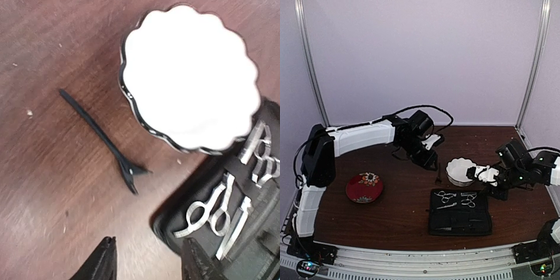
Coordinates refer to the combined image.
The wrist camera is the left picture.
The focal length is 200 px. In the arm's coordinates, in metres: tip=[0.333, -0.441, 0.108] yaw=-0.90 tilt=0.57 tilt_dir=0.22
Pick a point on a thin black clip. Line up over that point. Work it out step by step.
Thin black clip: pixel (104, 138)
Where the gripper would land: (123, 206)
Error right in the picture ≈ -0.018 m
Error up in the picture ≈ 0.064 m
Picture right, in the arm's axes = (cos(yaw), sin(yaw)) = (cos(-0.90), sin(-0.90)) = (0.622, -0.783)
Picture up, in the arm's axes = (-sin(yaw), cos(yaw)) = (0.783, 0.622)
Move = error right × picture right + error up × picture up = -0.018 × (0.622, -0.783) + 0.064 × (0.783, 0.622) = (0.039, 0.054) m
Target = tip + move = (0.333, -0.441) + (0.039, 0.054) = (0.372, -0.387) m
Length of the move = √(0.039² + 0.054²) = 0.067 m
Lined up before the move (within 0.02 m)? 0.067 ≥ 0.02, so no
